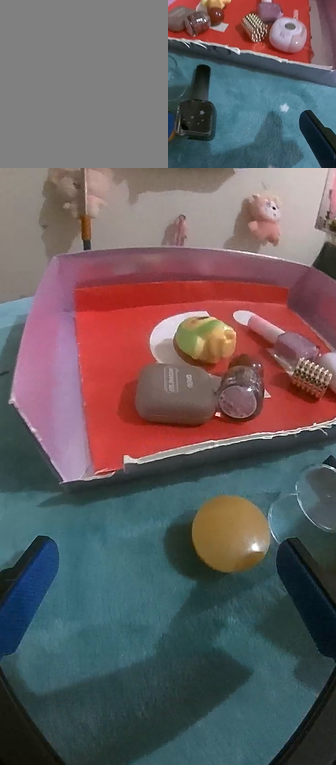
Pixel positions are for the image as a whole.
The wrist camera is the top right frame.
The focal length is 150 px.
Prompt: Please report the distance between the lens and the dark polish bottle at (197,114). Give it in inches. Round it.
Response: Roughly 5in.

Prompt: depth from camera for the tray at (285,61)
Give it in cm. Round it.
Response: Roughly 13cm.

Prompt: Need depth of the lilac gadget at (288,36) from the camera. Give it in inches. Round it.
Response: Roughly 6in.

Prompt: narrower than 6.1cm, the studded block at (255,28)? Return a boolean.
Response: True

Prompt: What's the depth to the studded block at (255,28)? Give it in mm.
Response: Roughly 177mm.

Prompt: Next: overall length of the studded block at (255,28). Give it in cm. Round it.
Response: Roughly 4cm.

